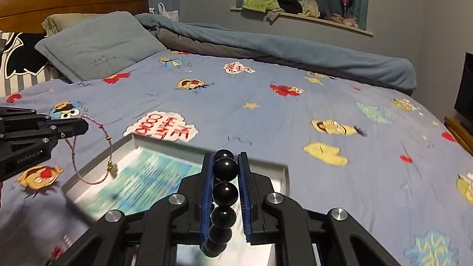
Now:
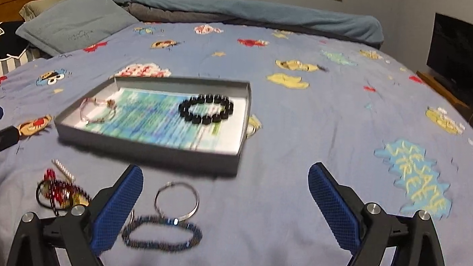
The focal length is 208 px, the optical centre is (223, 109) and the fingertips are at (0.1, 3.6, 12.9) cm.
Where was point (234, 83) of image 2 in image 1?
[270, 164]
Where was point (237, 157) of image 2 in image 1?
out of view
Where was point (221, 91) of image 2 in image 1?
[254, 170]
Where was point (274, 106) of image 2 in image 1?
[311, 192]
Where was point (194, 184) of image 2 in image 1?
out of view
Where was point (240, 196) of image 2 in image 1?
out of view
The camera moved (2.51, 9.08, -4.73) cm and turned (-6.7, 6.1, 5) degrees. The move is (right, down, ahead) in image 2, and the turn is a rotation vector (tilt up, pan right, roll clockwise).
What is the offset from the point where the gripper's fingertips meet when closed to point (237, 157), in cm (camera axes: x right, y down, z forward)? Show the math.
Match in image 1: out of view, so can't triangulate
Estimated depth ≈ 20.3 cm
Right of the camera = (x − centre x) × depth ÷ focal length = (237 − 223) × 20.3 ÷ 208 = 1.4 cm
Down from the camera = (y − centre y) × depth ÷ focal length = (157 − 109) × 20.3 ÷ 208 = 4.7 cm
From the fingertips = (right, down, depth) − fingertips = (1.4, 4.7, 20.3) − (0.1, 3.6, 12.9) = (1.3, 1.1, 7.4) cm
Between the fingers? no
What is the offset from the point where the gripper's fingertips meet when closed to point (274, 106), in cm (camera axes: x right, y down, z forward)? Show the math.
Match in image 1: (311, 192)
Lens distortion: too large to triangulate
Estimated depth ≈ 35.4 cm
Right of the camera ≈ 8.9 cm
Down from the camera ≈ -0.5 cm
From the fingertips = (right, down, depth) − fingertips = (8.9, -0.5, 35.4) − (0.1, 3.6, 12.9) = (8.8, -4.1, 22.5) cm
Between the fingers? no
